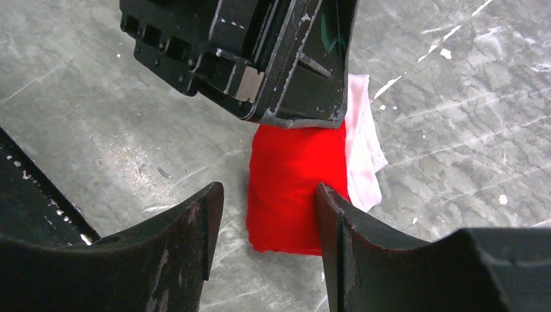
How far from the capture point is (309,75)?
10.9 cm

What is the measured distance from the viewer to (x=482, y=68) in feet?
0.652

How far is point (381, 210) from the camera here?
19.3 cm

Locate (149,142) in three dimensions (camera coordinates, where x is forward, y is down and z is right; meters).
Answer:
(0.177, -0.008, -0.083)

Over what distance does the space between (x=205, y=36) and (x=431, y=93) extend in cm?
17.6

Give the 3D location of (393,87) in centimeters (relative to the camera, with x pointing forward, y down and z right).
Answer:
(19.2, -4.6, 7.7)

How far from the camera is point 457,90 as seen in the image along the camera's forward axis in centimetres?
19.7

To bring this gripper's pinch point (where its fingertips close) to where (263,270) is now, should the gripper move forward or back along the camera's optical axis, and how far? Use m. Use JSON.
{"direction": "forward", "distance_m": 0.036}

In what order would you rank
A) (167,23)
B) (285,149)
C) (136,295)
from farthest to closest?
(285,149), (167,23), (136,295)

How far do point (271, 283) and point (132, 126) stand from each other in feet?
0.444

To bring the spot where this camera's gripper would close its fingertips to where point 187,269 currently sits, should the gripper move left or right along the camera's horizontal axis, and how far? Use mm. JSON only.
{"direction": "left", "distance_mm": 25}

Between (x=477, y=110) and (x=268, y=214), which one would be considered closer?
(x=268, y=214)

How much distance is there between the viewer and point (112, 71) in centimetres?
17.4

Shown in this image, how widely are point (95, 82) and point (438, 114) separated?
228mm

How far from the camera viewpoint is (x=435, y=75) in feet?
0.641

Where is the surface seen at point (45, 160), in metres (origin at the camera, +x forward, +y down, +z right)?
(0.171, 0.004, -0.145)

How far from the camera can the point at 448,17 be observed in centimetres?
19.6

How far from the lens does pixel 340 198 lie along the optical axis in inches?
4.61

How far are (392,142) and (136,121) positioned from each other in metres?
0.168

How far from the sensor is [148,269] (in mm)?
65

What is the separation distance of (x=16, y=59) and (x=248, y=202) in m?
0.166

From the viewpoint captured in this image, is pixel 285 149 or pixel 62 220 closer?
pixel 285 149

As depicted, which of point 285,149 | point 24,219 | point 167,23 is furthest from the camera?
point 24,219

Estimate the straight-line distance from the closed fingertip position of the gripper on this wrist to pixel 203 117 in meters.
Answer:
0.068

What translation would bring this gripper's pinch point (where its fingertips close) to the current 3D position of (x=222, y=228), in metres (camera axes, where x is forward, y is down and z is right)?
(0.033, 0.029, -0.032)

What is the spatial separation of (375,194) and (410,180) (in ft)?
0.091
